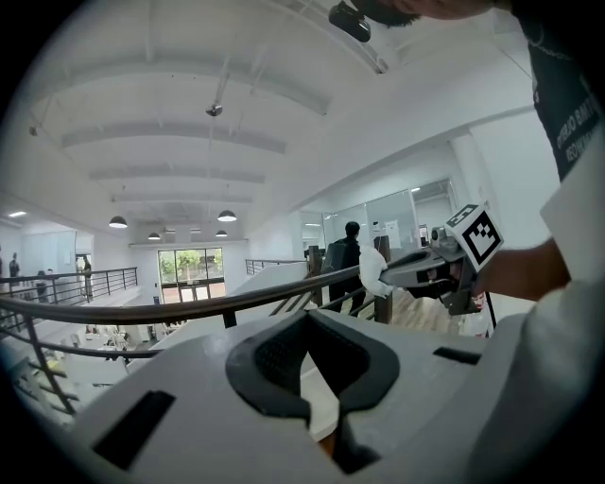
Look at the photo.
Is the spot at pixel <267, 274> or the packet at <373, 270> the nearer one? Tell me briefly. That would be the packet at <373, 270>.
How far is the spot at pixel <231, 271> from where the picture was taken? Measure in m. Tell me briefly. 6.54 meters.
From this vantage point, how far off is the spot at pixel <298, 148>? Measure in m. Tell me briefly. I'd estimate 3.00 meters.
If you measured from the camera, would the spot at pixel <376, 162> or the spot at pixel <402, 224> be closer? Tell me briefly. The spot at pixel <376, 162>, it seems.
